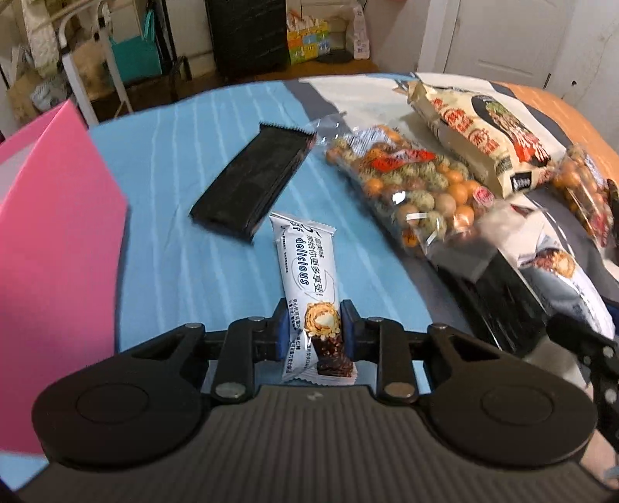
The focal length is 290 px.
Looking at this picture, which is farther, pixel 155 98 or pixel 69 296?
pixel 155 98

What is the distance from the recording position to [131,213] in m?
0.220

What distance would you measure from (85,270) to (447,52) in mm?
1432

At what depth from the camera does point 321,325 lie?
134 mm

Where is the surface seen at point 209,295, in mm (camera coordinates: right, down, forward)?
(-68, 38, 181)

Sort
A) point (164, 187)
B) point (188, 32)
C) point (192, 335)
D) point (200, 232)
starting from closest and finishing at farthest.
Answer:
point (192, 335) → point (200, 232) → point (164, 187) → point (188, 32)

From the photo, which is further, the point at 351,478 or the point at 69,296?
the point at 69,296

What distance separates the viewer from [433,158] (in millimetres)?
218

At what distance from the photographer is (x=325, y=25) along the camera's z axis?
4.248ft

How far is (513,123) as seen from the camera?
0.229m

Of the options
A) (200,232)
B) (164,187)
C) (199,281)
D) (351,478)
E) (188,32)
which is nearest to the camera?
(351,478)

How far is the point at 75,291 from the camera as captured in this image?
12.3 centimetres

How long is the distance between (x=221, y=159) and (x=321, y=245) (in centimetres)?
15.1

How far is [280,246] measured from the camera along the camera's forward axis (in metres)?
0.160

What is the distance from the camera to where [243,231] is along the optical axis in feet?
0.651

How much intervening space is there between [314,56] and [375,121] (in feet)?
4.749

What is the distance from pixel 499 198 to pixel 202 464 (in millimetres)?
233

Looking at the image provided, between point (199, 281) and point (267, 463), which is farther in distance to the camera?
point (199, 281)

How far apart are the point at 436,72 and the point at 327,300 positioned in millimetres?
1368

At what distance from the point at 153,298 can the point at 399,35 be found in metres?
1.477

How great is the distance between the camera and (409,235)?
0.580ft

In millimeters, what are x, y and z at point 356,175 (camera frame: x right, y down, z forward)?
(33, -48, 214)

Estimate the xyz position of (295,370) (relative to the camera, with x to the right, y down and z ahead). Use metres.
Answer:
(-0.008, 0.063, 0.128)
